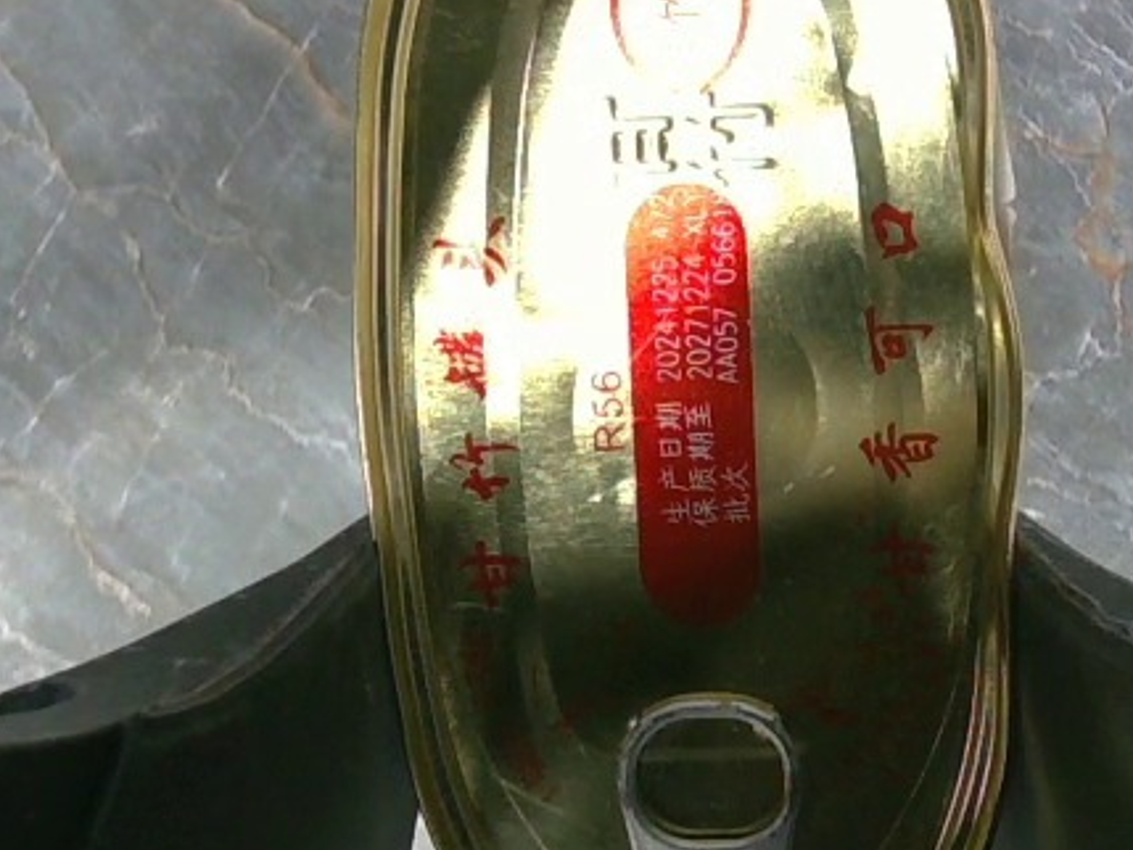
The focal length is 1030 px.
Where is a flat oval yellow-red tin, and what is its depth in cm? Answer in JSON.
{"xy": [690, 370], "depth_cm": 11.4}
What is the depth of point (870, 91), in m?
0.11
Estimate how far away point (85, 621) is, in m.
0.25
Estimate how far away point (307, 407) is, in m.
0.24
